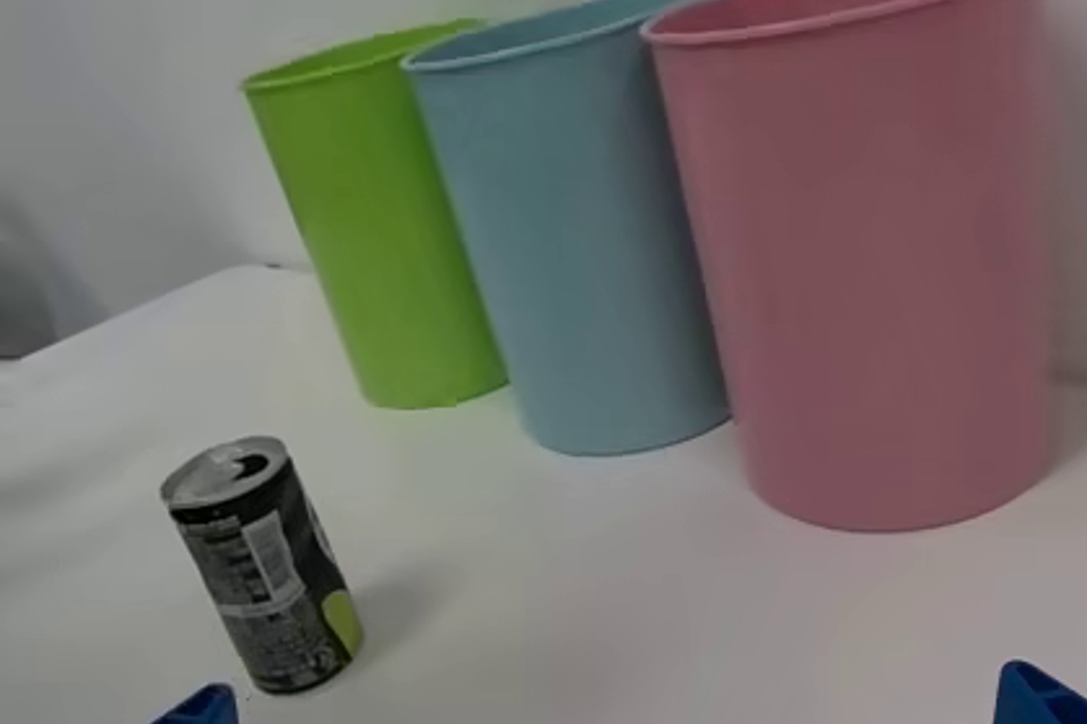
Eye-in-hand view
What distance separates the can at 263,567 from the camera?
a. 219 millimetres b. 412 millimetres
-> b. 412 millimetres
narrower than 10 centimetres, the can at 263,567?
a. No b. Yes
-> b. Yes
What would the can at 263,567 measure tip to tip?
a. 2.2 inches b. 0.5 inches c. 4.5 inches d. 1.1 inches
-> c. 4.5 inches
